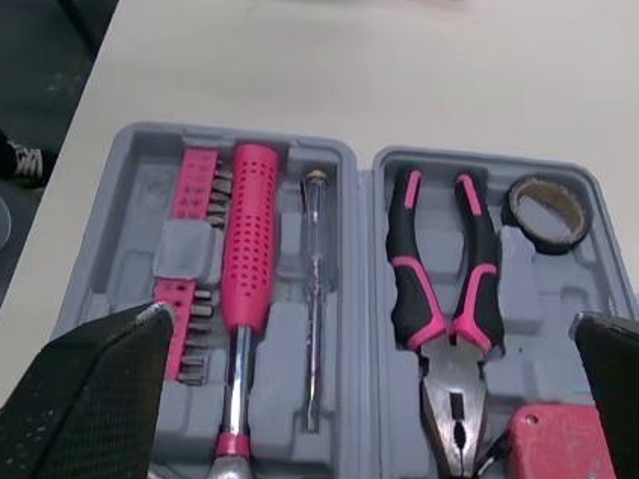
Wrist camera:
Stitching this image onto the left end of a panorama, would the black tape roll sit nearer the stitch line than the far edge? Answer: Yes.
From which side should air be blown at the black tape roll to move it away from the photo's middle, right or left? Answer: Left.
